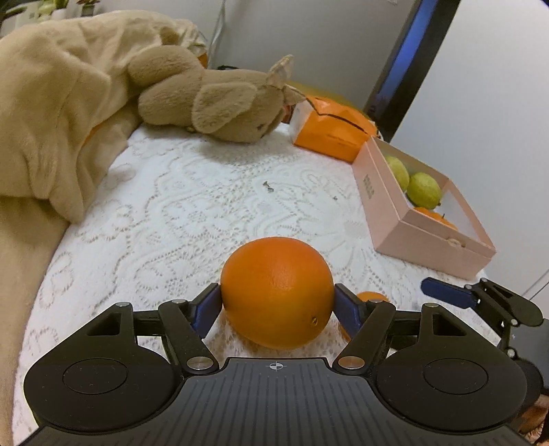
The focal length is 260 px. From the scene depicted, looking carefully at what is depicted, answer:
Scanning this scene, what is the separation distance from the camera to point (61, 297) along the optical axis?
13.1 centimetres

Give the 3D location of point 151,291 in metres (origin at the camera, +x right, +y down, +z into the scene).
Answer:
(-0.088, 0.047, 0.166)

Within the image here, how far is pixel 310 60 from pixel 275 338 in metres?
1.928

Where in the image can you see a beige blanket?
(55, 102)

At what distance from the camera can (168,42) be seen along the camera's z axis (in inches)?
10.82

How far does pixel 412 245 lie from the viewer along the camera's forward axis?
26.5cm

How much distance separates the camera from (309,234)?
26.2cm

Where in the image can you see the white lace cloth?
[192,205]

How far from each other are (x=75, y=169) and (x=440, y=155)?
94.7 cm

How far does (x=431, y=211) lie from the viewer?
0.427 meters

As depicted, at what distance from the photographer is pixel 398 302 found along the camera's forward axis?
23.3cm

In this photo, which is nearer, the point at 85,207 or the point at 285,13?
the point at 85,207

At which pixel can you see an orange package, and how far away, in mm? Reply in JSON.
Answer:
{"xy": [329, 130], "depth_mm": 385}

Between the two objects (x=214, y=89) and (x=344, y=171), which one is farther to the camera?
(x=344, y=171)

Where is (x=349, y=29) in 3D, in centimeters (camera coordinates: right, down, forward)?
(53.4, -141.0, 138.0)

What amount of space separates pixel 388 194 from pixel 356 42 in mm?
1820

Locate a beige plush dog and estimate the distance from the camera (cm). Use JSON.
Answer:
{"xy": [219, 106], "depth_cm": 26.8}

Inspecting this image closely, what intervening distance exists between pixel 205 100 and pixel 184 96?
37mm

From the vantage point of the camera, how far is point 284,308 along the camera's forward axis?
0.117m

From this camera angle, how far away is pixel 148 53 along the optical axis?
0.253m

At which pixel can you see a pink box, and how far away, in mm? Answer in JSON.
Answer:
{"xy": [387, 213], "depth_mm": 271}

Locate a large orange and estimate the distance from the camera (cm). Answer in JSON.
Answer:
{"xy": [276, 292], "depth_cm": 11.8}

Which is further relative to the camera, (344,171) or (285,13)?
(285,13)
